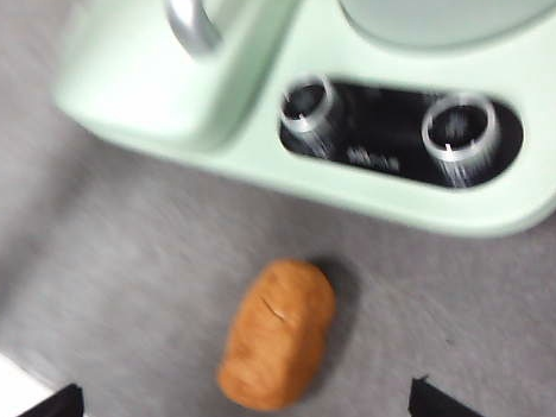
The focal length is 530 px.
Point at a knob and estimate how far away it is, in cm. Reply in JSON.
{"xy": [459, 125], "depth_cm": 25.4}
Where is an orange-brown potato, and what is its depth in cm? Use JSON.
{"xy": [277, 337], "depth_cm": 30.2}
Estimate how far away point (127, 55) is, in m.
0.36
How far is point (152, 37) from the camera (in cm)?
35.6
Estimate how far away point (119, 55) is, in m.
0.37
